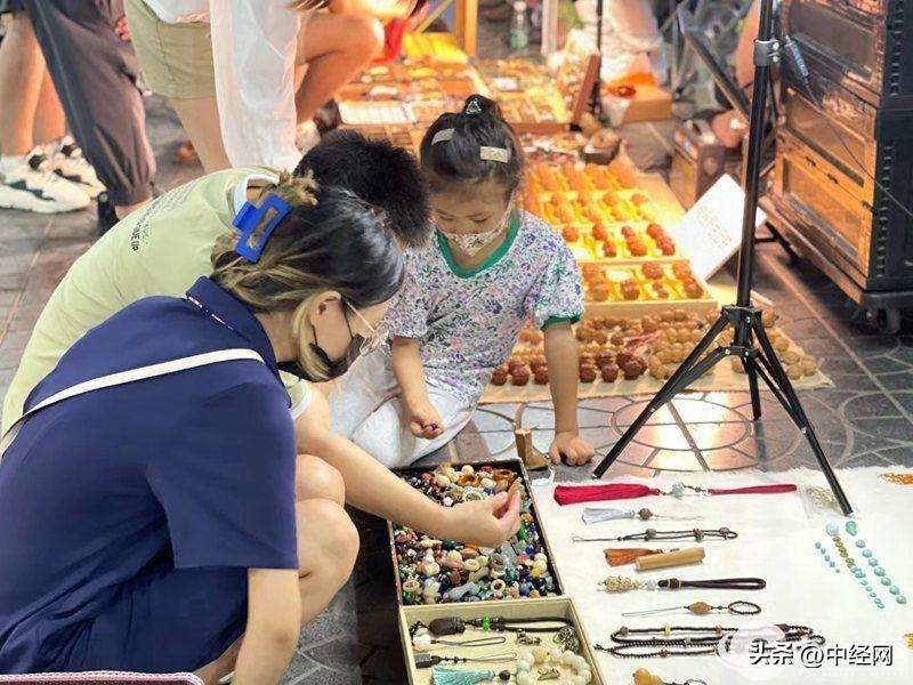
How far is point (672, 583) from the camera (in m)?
2.61
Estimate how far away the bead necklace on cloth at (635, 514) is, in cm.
286.9
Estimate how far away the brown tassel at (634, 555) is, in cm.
271.1
